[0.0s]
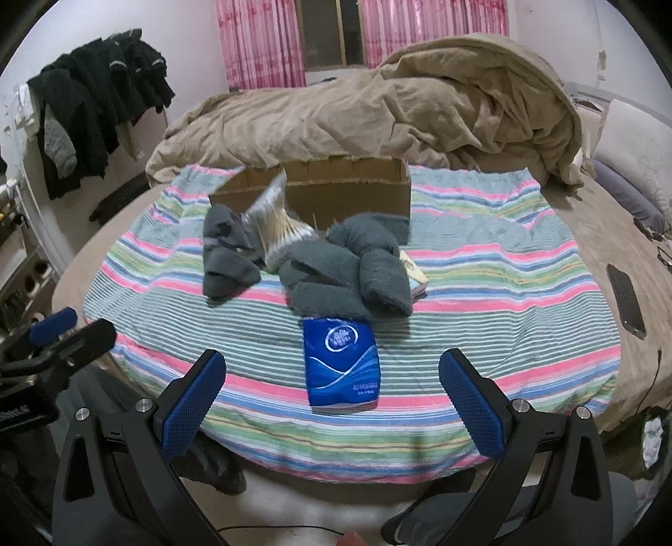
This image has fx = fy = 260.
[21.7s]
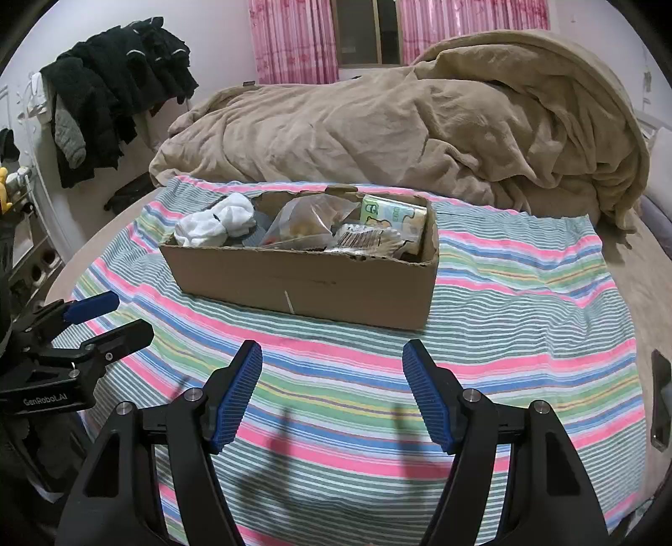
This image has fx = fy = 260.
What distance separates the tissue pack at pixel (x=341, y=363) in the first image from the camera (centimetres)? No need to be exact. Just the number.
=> 19
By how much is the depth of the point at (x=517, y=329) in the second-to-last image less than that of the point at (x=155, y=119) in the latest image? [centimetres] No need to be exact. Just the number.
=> 100
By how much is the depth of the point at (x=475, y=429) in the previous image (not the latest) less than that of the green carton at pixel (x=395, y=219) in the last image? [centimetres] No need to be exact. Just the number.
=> 17
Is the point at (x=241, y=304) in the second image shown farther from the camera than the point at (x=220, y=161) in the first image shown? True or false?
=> False
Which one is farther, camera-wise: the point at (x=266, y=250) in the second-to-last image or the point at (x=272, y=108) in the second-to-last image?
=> point at (x=272, y=108) in the second-to-last image
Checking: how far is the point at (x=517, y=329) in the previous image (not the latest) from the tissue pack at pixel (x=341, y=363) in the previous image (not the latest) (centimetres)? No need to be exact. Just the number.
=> 18
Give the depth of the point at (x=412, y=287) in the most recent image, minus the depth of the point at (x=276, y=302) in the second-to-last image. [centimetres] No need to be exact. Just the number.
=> -8
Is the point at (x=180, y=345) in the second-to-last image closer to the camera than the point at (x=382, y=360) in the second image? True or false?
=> False
